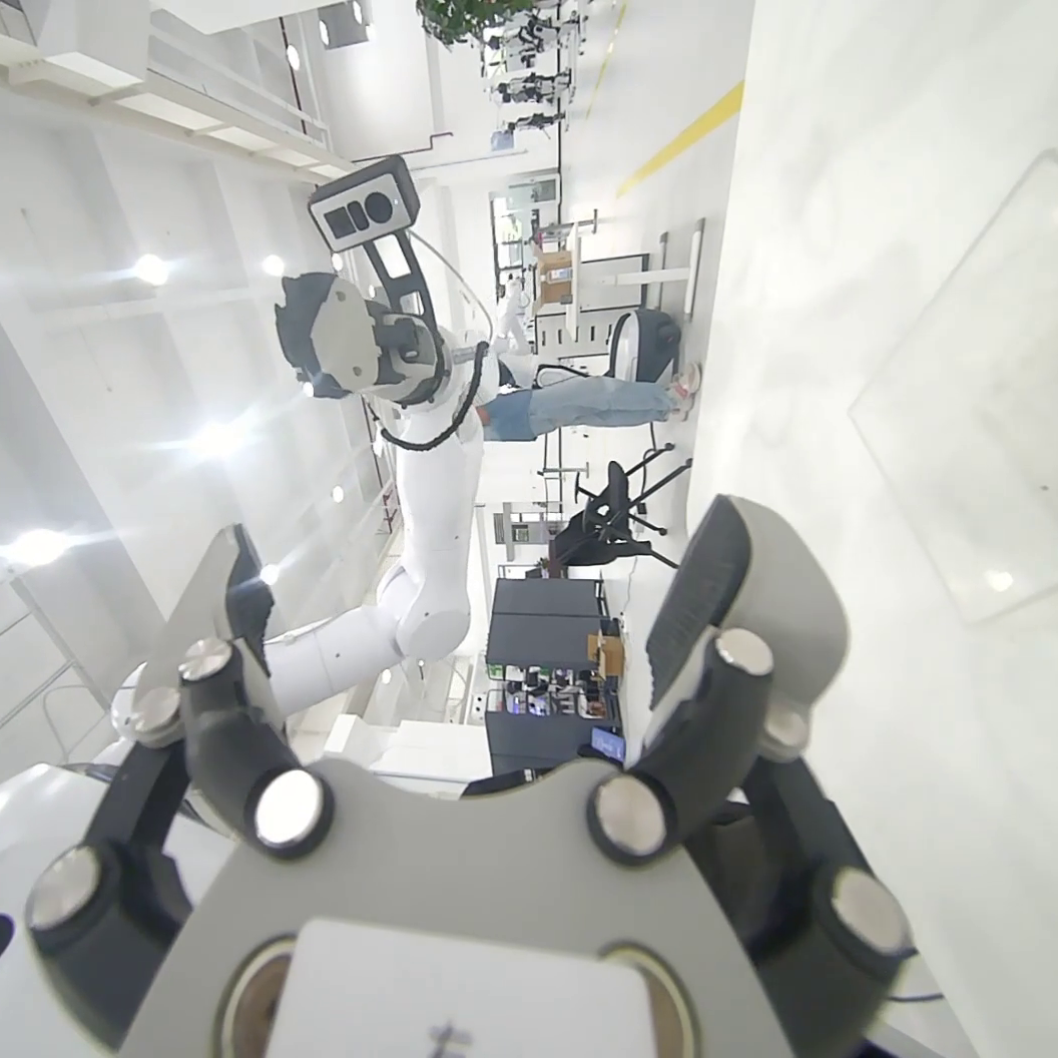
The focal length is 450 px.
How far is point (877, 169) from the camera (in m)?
0.22
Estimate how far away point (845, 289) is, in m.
0.24
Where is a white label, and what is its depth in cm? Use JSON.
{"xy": [466, 991], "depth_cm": 4.6}
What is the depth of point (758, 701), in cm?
6.8
